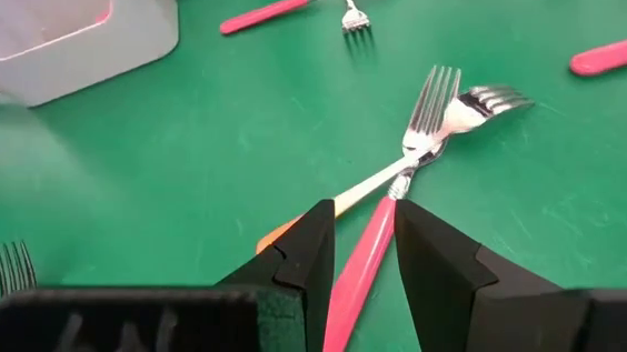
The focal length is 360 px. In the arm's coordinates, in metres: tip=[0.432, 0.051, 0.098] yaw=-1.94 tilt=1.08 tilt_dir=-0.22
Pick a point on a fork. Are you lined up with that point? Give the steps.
Fork: at (350, 290)
Spot straight below the gripper: (404, 312)
Error right in the picture: about -0.025 m
Error up in the picture: about 0.011 m
Picture right, in the arm's axes = (cos(yaw), sin(yaw)) = (cos(-1.94), sin(-1.94)) = (-0.361, -0.933)
Picture up, in the arm's axes = (-sin(yaw), cos(yaw)) = (0.933, -0.361)
Move = error right * picture right + error up * picture up = -0.025 * (-0.361, -0.933) + 0.011 * (0.933, -0.361) = (0.019, 0.019) m
Goal = tip + move = (0.432, 0.051) + (0.019, 0.019) = (0.451, 0.070) m
Distance to move = sqrt(0.019^2 + 0.019^2) = 0.027 m
Lined up (within 0.02 m)? 0.027 >= 0.02, so no
